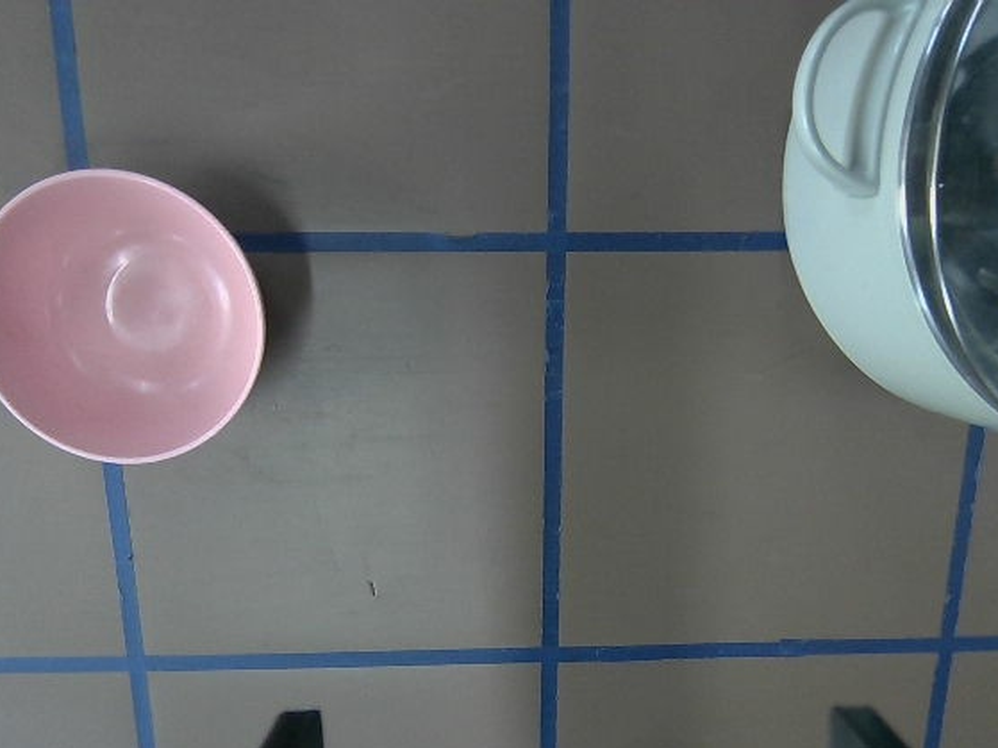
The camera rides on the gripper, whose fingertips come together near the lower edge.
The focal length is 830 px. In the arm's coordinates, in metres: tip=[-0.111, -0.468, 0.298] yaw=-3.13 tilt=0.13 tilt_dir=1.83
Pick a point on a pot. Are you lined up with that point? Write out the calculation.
Pot: at (927, 161)
Spot straight below the gripper: (511, 412)
Error right in the image ≈ 0.148 m
Error up in the image ≈ 0.119 m
Image right, in the arm's axes = (cos(yaw), sin(yaw)) = (cos(-3.13), sin(-3.13)) = (-1.000, -0.012)
Image up, in the arm's axes = (-sin(yaw), cos(yaw)) = (0.012, -1.000)
Move = error right * image right + error up * image up = 0.148 * (-1.000, -0.012) + 0.119 * (0.012, -1.000) = (-0.147, -0.121) m
Target = tip + move = (-0.111, -0.468) + (-0.147, -0.121) = (-0.258, -0.589) m
Distance to move = sqrt((-0.147)^2 + (-0.121)^2) = 0.190 m
Lined up (within 0.02 m)? 0.190 >= 0.02, so no
